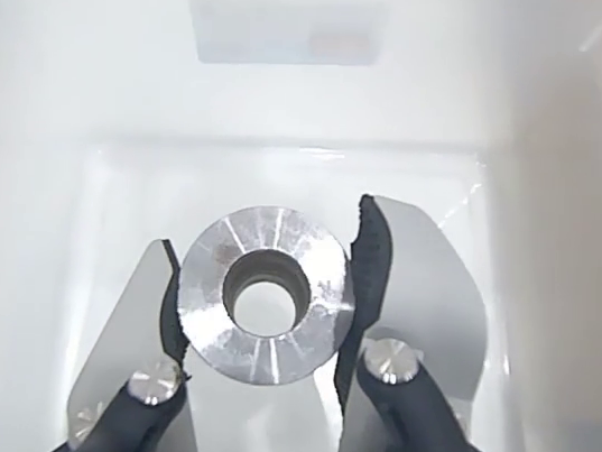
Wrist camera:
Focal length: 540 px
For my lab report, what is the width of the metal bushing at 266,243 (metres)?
0.035 m
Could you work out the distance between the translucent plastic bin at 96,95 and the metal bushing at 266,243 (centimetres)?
12.2 cm
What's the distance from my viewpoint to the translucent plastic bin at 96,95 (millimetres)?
199 mm
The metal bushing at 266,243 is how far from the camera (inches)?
4.5 in
